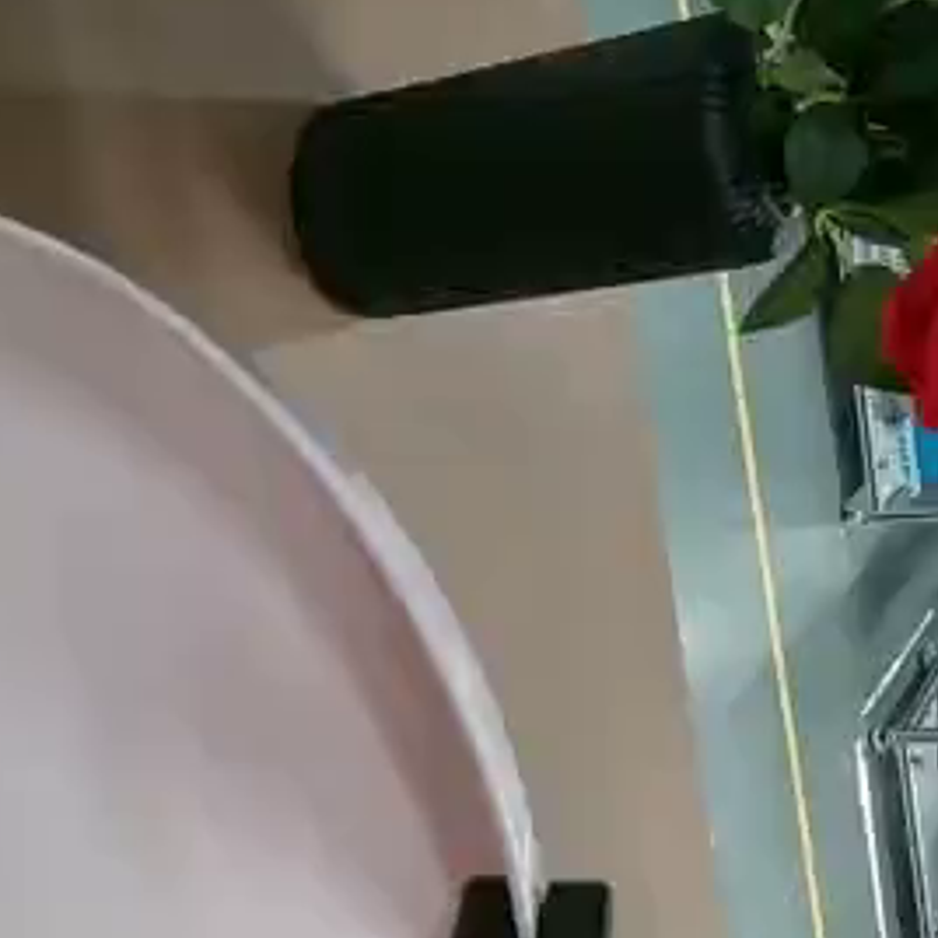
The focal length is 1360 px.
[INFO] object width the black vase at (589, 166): 9 cm.
